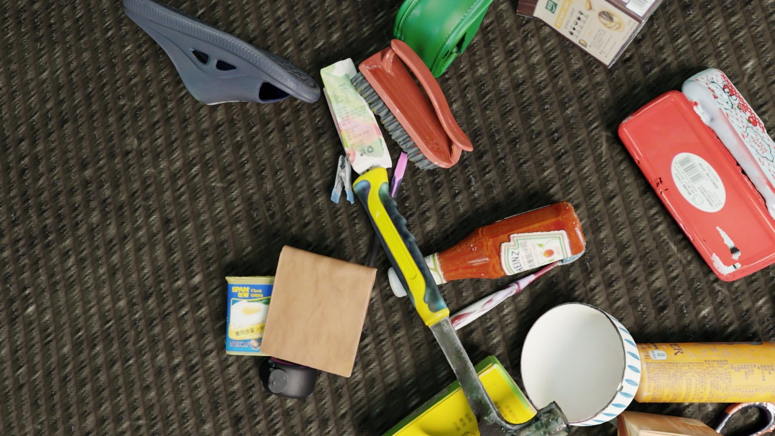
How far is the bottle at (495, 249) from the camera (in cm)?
59.1
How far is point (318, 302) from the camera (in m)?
0.558
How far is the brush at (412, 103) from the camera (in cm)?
59.6
